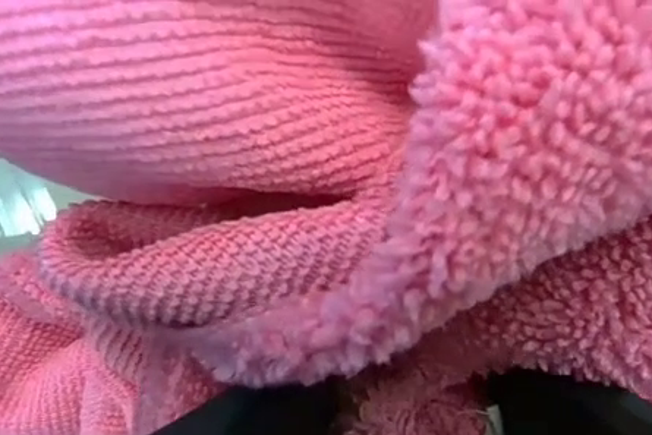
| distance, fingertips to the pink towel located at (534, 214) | 56 mm |
